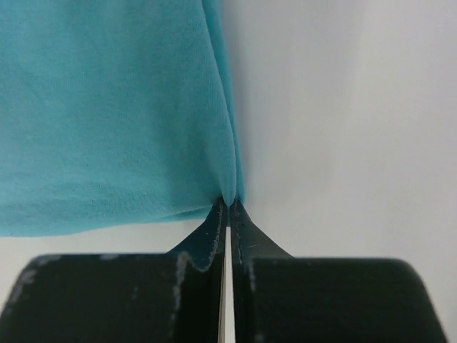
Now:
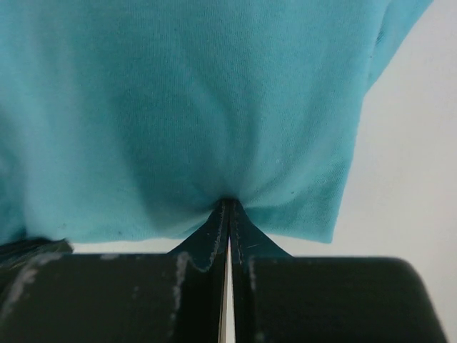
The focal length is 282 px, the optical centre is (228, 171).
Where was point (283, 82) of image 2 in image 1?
out of view
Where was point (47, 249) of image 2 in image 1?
out of view
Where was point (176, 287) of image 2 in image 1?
on the gripper
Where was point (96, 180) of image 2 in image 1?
out of view
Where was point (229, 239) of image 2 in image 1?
on the gripper
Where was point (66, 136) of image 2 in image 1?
out of view
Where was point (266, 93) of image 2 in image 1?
out of view
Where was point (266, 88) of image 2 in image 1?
out of view
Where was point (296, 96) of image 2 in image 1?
out of view
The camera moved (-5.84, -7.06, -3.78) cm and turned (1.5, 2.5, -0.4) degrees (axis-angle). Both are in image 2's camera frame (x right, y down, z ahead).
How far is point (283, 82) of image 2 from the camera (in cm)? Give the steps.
Same point in image 1: out of view, so can't triangulate
Estimated depth ≈ 11.7 cm
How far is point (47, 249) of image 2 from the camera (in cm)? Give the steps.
Same point in image 1: out of view, so can't triangulate
Estimated depth ≈ 13.5 cm
